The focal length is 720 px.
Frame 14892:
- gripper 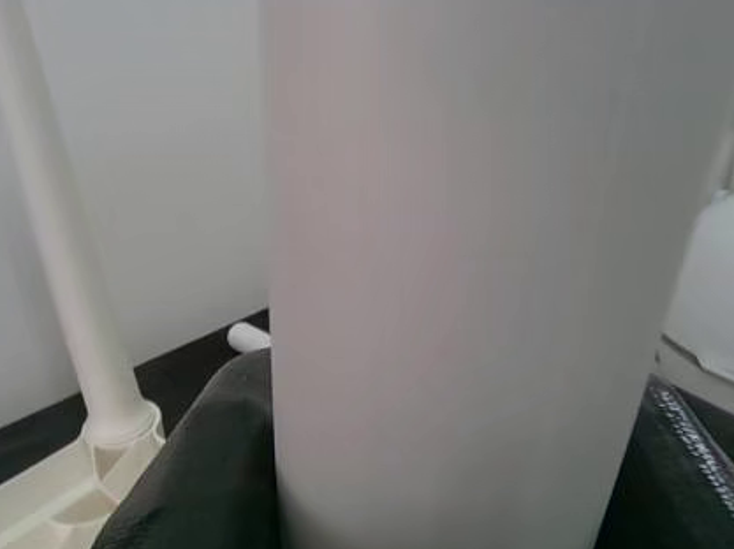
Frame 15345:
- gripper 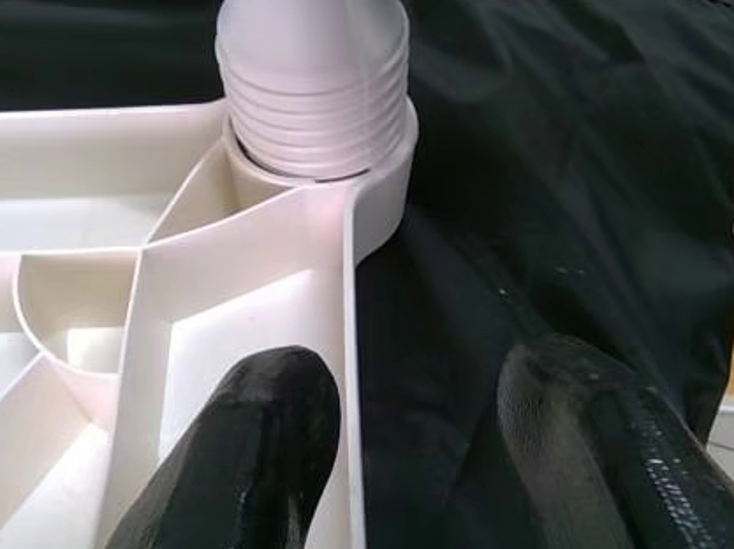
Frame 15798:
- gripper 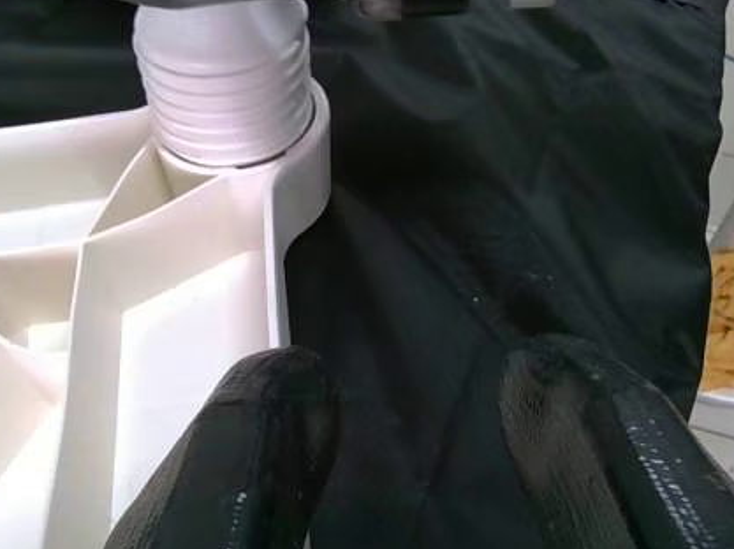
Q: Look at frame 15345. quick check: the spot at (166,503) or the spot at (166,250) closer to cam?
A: The spot at (166,503).
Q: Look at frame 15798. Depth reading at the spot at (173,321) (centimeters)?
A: ~20.5 cm.
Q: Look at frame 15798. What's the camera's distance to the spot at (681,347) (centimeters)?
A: ~23.3 cm.
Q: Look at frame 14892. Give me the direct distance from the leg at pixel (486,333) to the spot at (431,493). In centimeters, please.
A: ~1.4 cm.
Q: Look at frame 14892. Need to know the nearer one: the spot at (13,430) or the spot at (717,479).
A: The spot at (717,479).
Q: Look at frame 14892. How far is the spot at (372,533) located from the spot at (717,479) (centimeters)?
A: ~3.0 cm.
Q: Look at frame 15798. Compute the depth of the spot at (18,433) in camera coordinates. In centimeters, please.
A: ~17.8 cm.
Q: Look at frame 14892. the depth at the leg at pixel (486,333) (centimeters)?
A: ~5.3 cm.
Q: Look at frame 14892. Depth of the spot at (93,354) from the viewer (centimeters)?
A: ~42.0 cm.
